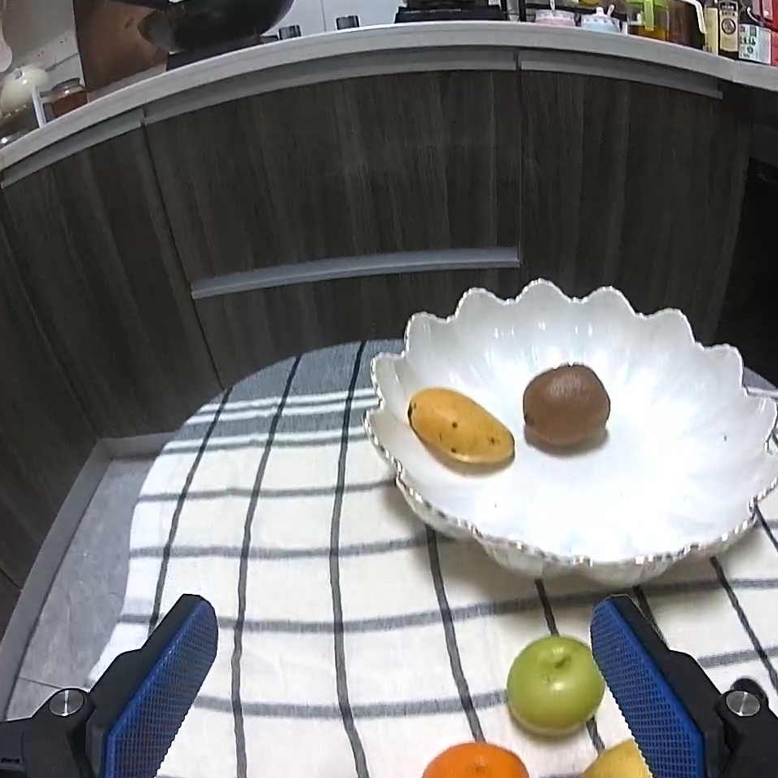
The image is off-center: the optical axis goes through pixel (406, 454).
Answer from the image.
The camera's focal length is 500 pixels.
Estimate the camera-relative 3D coordinates of the yellow mango. Units: mm. Axes: x forward, y right, z down. -> (325, 38, -21)
The camera defines the axes x forward, y right, z down. What's the position of the brown kiwi relative to it in mm? -> (328, 112, -39)
Please provide the camera-relative position of the green apple as an (x, y, z) triple in mm, using the convention x forward, y right, z down. -> (202, 68, 100)
